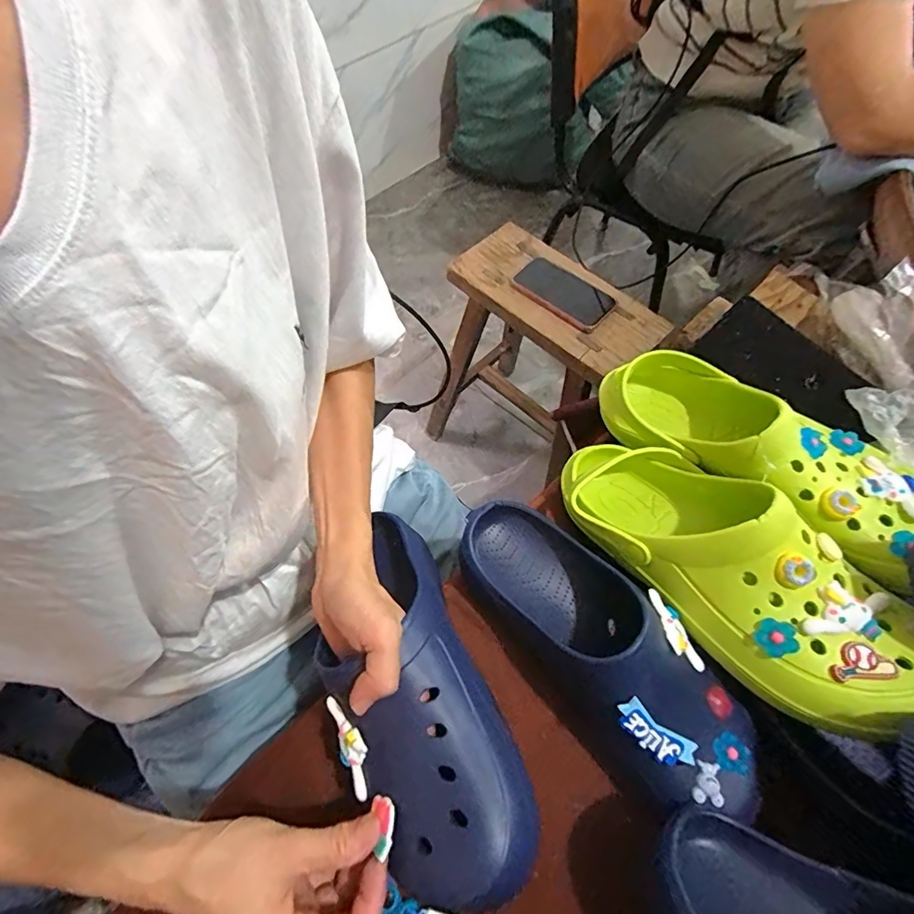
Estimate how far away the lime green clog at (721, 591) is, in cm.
36.4
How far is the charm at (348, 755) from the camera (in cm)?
31.7
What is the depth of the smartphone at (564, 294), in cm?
77.1
